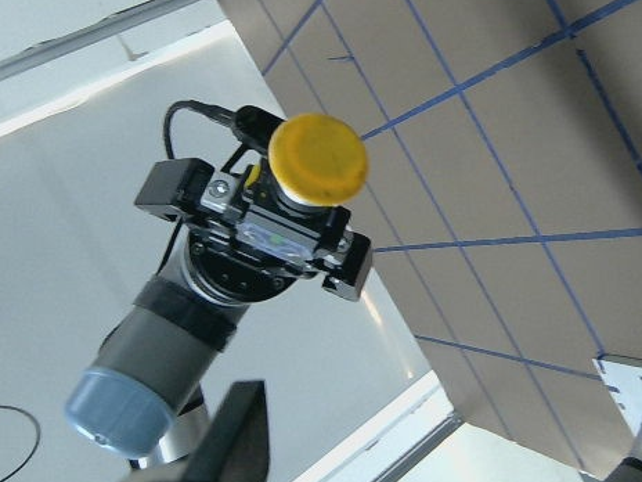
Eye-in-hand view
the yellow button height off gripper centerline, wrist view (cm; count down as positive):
-4.8
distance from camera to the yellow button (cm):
27.2
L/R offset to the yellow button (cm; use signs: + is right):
-5.3
